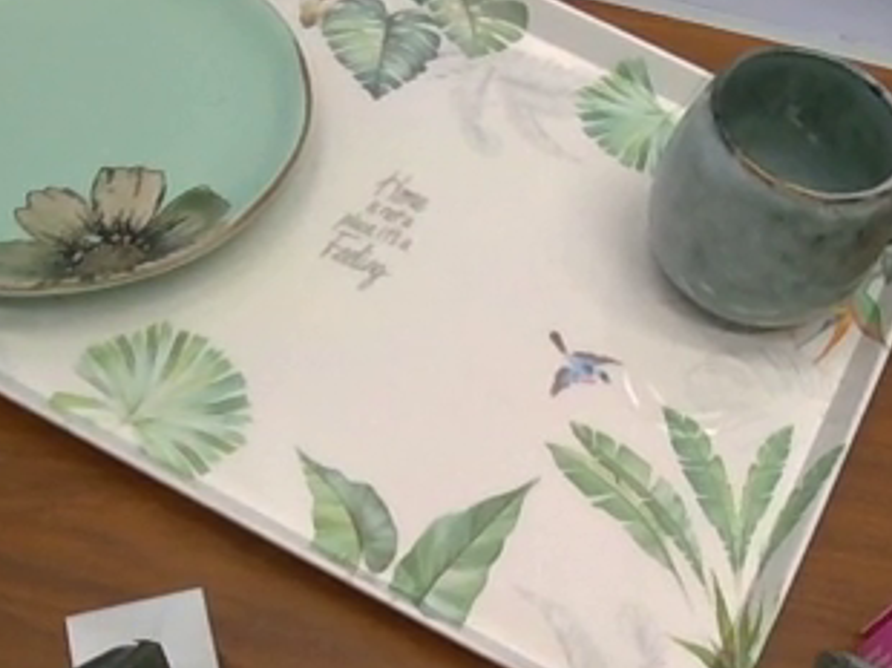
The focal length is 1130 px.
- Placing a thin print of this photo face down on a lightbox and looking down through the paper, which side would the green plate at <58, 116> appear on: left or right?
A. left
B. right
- B.
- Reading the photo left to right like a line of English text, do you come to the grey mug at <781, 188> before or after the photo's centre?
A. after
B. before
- A.
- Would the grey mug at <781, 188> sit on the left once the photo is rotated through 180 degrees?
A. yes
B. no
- A.
